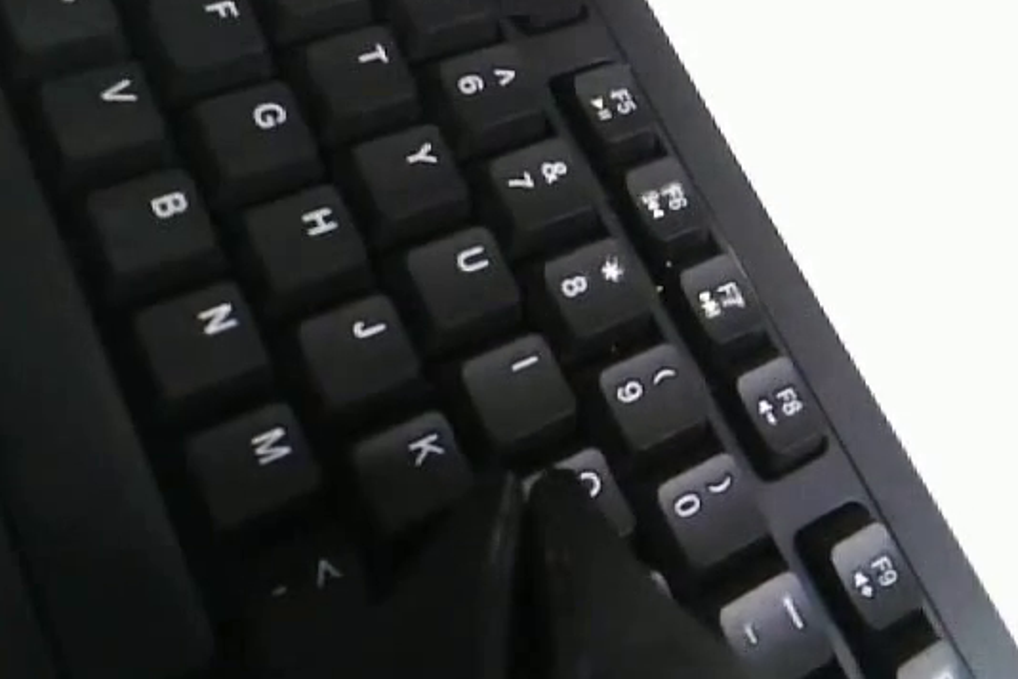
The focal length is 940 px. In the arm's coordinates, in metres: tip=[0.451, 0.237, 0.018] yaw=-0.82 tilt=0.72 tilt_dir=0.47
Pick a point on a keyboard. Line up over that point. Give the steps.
Keyboard: pixel (321, 214)
Where the gripper would land: (506, 592)
Error right in the image ≈ -0.029 m
Error up in the image ≈ 0.053 m
Image right, in the arm's axes = (cos(yaw), sin(yaw)) = (cos(-0.82), sin(-0.82)) = (0.682, -0.731)
Image up, in the arm's axes = (-sin(yaw), cos(yaw)) = (0.731, 0.682)
Move = error right × image right + error up × image up = -0.029 × (0.682, -0.731) + 0.053 × (0.731, 0.682) = (0.019, 0.057) m
Target = tip + move = (0.451, 0.237) + (0.019, 0.057) = (0.470, 0.294) m
Length of the move = √(0.019² + 0.057²) = 0.060 m
Lined up already (within 0.02 m)? 0.060 ≥ 0.02, so no
